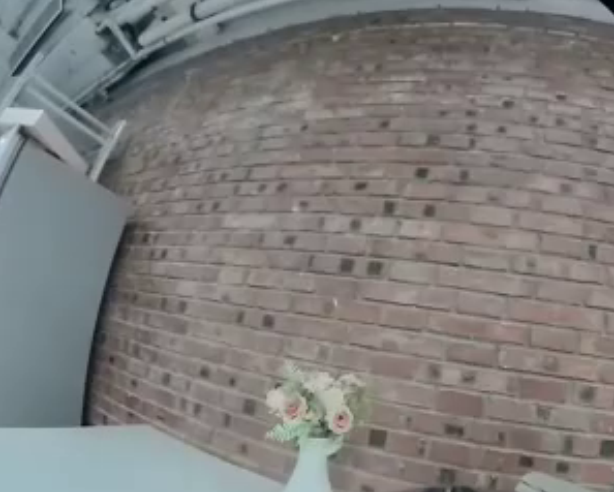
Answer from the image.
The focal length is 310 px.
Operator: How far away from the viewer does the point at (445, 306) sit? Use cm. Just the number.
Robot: 68.6
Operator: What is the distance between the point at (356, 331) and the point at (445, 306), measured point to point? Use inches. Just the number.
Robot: 9.3
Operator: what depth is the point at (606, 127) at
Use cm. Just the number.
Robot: 67.4
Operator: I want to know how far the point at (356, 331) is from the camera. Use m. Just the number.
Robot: 0.774
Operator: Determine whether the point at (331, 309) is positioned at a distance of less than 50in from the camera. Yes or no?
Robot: Yes.
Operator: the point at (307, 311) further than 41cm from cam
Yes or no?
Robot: Yes.
